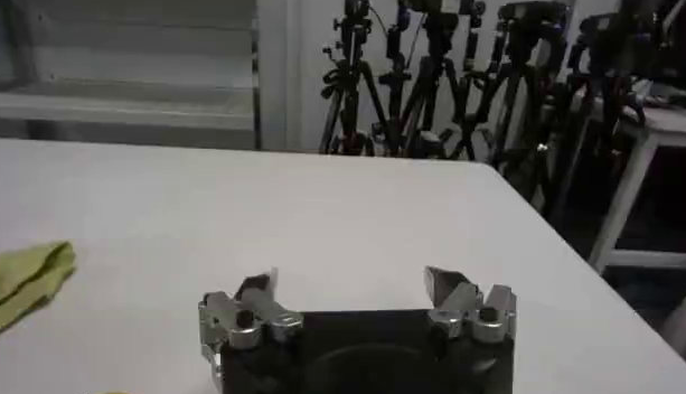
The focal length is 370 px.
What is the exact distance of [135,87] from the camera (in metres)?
1.309

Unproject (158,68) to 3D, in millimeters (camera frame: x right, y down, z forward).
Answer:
(-676, -467, 1354)

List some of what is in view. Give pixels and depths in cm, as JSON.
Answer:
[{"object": "shirt", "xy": [22, 279], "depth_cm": 31.9}]

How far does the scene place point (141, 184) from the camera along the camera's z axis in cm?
50.1

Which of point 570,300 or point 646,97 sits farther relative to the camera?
point 646,97

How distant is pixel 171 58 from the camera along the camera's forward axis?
4.398 feet

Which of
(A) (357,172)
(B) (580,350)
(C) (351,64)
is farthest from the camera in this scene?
(C) (351,64)

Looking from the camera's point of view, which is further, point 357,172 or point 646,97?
point 646,97

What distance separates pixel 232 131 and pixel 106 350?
1230 mm

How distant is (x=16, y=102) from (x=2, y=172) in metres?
0.792

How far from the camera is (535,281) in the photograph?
35.8 centimetres

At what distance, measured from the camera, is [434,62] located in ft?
3.754

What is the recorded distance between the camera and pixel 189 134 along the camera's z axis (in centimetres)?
142.1

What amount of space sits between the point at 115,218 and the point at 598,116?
1369 mm

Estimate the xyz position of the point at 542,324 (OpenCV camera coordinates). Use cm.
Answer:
(16.7, 10.6, 30.6)

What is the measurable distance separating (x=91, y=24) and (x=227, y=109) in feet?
2.144

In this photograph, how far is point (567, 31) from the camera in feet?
4.880

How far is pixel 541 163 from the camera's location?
3.632 feet
